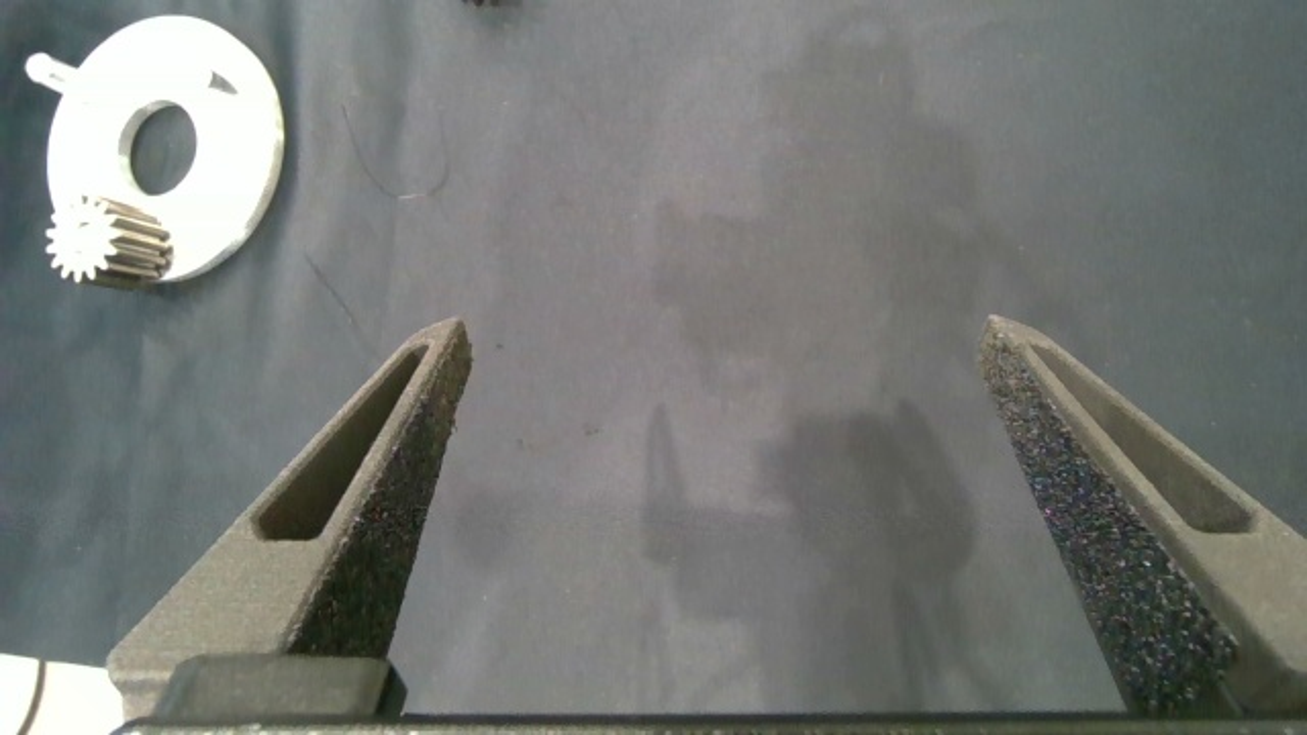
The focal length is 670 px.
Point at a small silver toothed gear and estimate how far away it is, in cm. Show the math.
Position in the image: (111, 248)
Edge pixels: (104, 285), (114, 200)
Size in pixels = √((114 - 104)² + (285 - 200)²) = 86 px
Real size ≈ 4.0 cm
Distance from the camera = focal length · real size / size in pixels = 670 · 4.0 / 86 = 31.2 cm
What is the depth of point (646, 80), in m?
0.291
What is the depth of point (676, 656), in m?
0.274
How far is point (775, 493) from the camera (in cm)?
27.0
